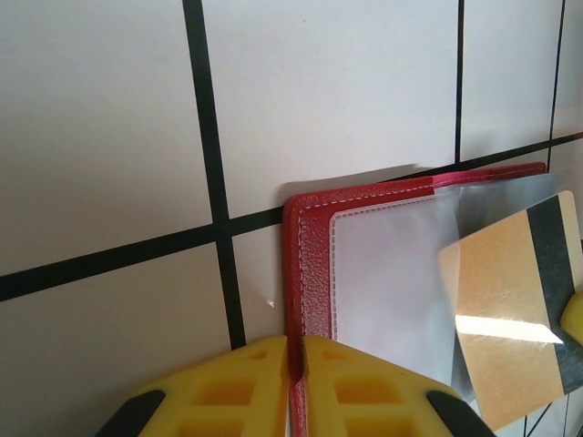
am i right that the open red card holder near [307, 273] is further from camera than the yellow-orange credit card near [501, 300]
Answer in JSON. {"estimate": false}
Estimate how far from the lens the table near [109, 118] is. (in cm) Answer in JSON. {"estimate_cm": 6.2}
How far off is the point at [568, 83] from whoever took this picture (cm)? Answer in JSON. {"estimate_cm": 19.8}
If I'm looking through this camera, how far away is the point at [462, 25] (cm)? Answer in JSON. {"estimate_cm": 12.4}
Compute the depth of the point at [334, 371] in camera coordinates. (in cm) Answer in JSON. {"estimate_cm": 7.1}
